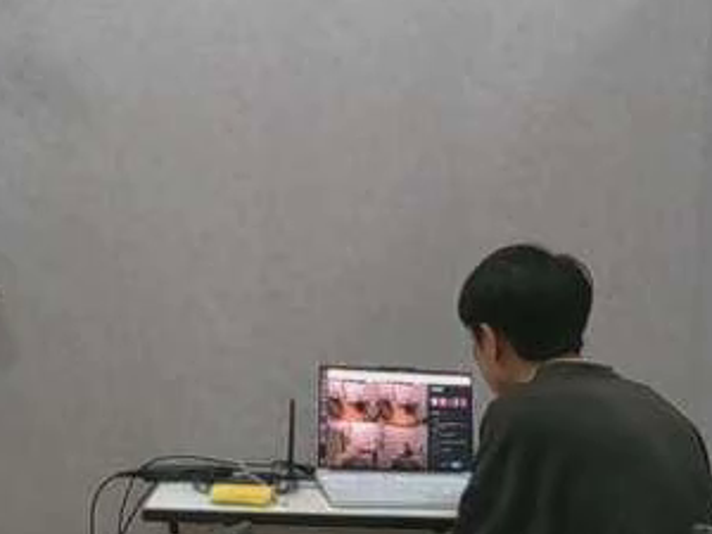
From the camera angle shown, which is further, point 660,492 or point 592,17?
point 592,17

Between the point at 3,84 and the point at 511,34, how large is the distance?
118.2cm

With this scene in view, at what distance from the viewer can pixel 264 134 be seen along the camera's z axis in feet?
7.263

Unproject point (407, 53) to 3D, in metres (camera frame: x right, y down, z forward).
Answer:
(0.127, -0.508, 2.255)

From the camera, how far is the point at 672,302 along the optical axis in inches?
89.36

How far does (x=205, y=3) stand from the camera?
7.290 ft

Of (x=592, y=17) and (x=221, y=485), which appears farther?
(x=592, y=17)

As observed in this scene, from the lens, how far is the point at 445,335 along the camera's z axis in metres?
2.213

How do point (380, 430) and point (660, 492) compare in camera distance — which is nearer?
point (660, 492)

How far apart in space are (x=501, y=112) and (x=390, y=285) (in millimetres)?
504

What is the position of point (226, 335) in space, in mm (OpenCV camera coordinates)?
(-294, 162, 2176)

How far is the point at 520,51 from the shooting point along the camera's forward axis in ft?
7.481

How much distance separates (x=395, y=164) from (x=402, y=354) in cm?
45.3

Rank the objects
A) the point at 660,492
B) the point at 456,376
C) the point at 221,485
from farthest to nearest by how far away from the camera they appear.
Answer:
the point at 456,376 > the point at 221,485 > the point at 660,492

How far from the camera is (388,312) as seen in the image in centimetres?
221.0

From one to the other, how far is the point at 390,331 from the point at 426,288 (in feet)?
0.438

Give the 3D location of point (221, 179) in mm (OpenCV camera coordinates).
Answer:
(-305, -200, 2199)

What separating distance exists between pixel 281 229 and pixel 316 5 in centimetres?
53.5

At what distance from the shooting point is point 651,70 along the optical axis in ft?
7.565

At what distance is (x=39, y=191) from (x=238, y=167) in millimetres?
446

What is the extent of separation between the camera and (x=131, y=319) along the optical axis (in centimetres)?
216.1

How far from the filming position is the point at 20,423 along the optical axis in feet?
6.969

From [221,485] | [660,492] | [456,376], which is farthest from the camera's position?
[456,376]
